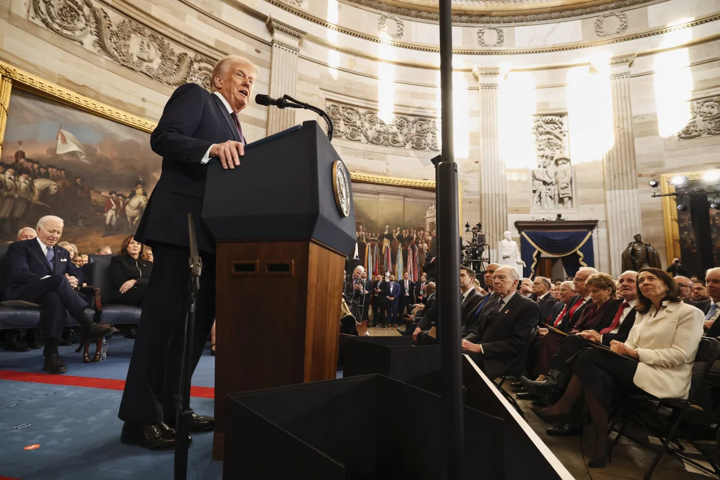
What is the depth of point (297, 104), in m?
1.71
